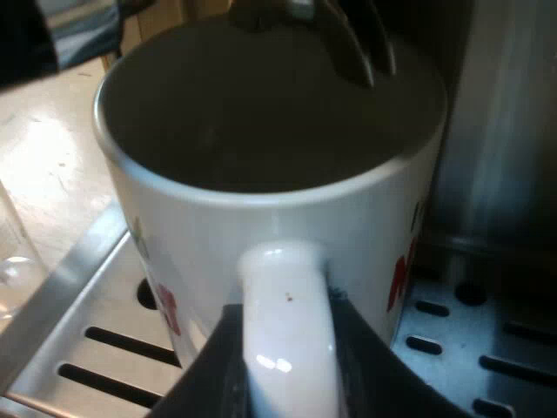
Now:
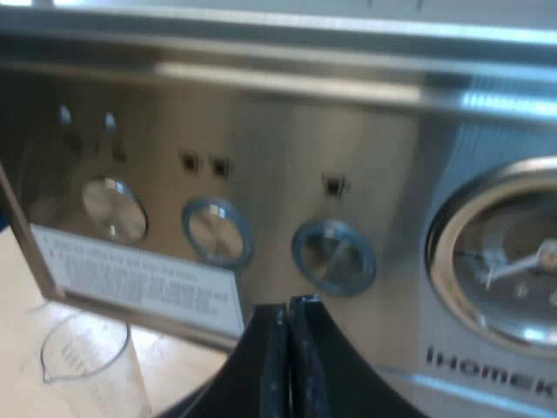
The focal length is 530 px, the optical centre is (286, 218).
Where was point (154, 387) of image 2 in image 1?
[52, 232]
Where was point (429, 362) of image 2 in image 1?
out of view
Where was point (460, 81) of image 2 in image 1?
out of view
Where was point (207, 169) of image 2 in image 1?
out of view
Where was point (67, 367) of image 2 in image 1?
out of view
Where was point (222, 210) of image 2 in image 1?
out of view
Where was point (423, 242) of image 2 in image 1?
out of view
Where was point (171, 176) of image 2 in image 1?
out of view
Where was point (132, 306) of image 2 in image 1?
out of view
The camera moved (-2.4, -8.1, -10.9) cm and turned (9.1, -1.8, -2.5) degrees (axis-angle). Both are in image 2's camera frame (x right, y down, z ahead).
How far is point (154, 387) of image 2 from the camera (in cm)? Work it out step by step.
Match in image 1: (52, 232)
Lens distortion: small
Without the rotation = (52, 232) rotated by (-9.1, 1.8, 2.5) degrees = (66, 307)
Shift in x = 66 − 154 = -88 px
Pixels from centre = 66 − 286 = -220 px
Depth = (focal length × move right − pixels from centre × move ahead) ÷ shift = (530 × (-2.4) − (-220) × (-10.9)) ÷ (-88) = (-1272 − 2398) ÷ (-88) = -3670 ÷ (-88) = 41.7 cm
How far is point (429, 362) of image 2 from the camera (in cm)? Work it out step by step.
Match in image 1: out of view, so can't triangulate
Estimated depth ≈ 13.2 cm
